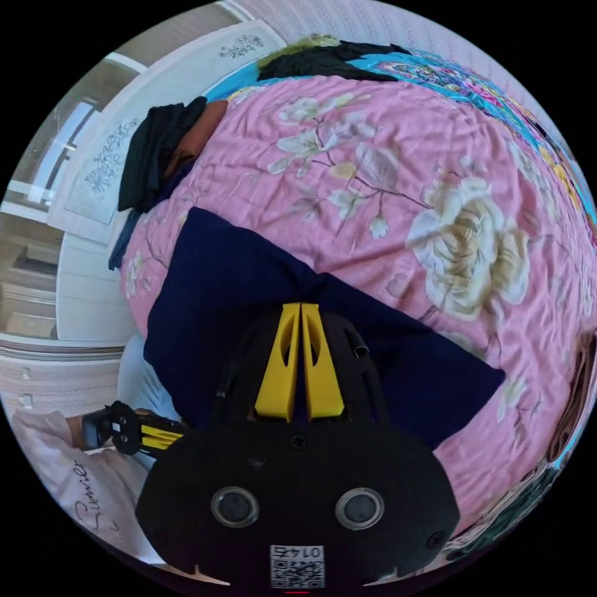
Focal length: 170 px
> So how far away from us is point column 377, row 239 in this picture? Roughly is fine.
about 6 in
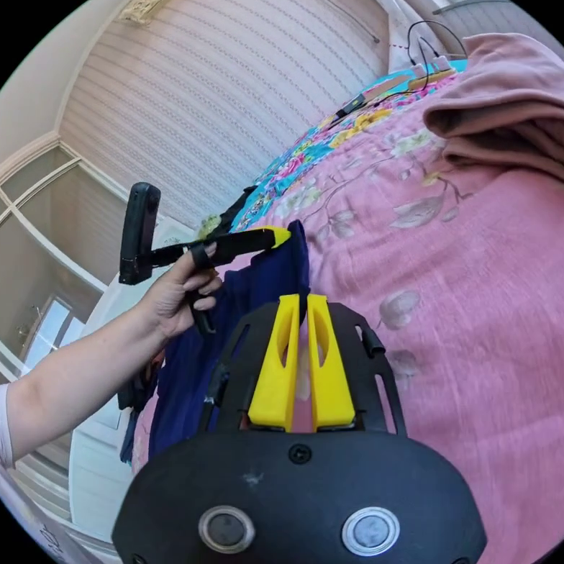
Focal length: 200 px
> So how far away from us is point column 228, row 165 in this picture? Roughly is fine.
about 61 in
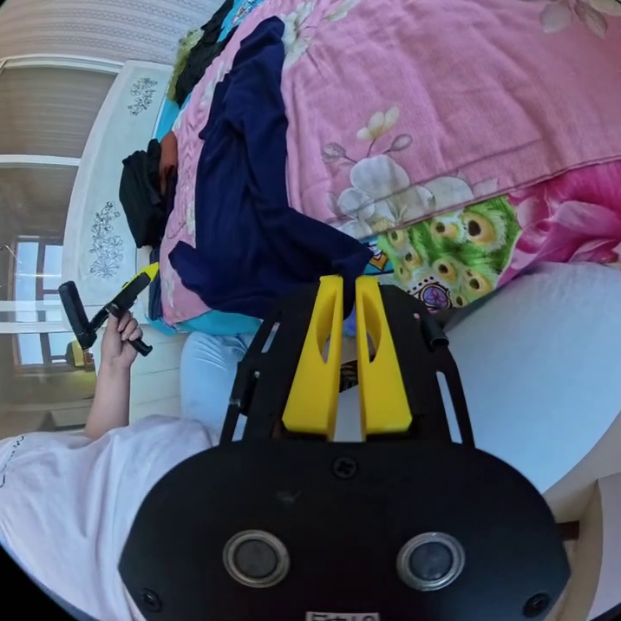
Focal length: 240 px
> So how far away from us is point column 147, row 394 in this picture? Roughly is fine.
about 50 in
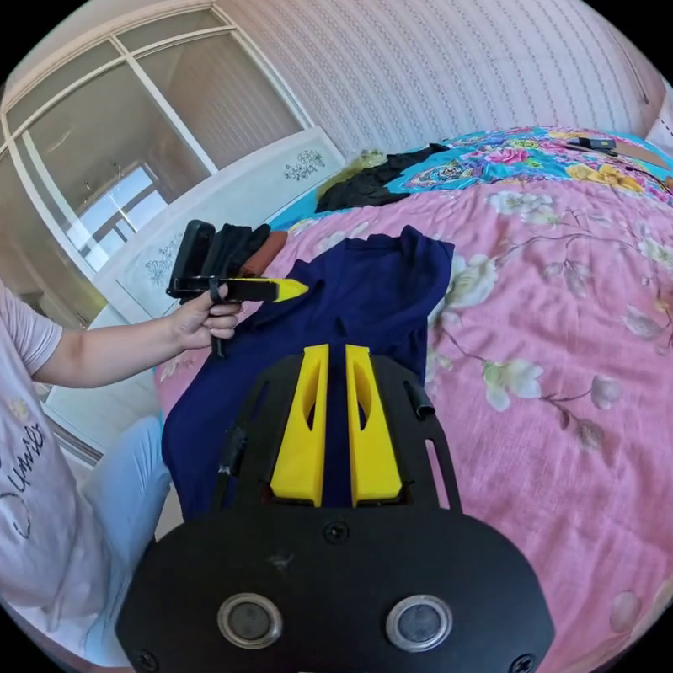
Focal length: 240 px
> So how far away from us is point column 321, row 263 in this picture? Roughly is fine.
about 19 in
